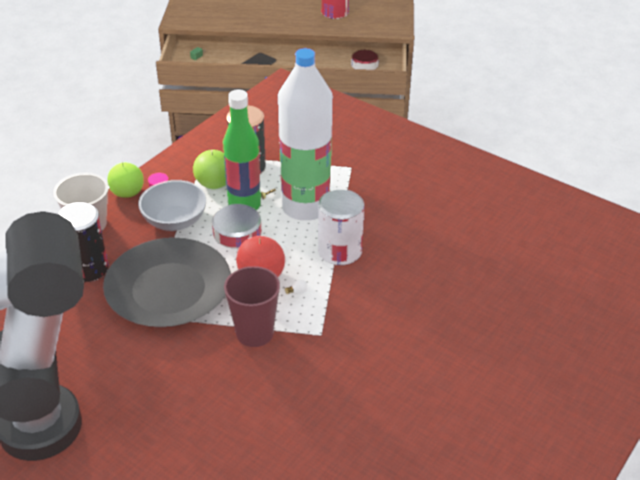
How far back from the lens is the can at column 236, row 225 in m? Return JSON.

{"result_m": 1.60}

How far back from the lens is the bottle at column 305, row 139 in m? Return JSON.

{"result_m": 1.55}

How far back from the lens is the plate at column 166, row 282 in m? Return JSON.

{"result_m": 1.54}

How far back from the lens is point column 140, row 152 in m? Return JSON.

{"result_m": 3.30}

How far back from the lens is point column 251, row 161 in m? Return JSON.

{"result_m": 1.61}

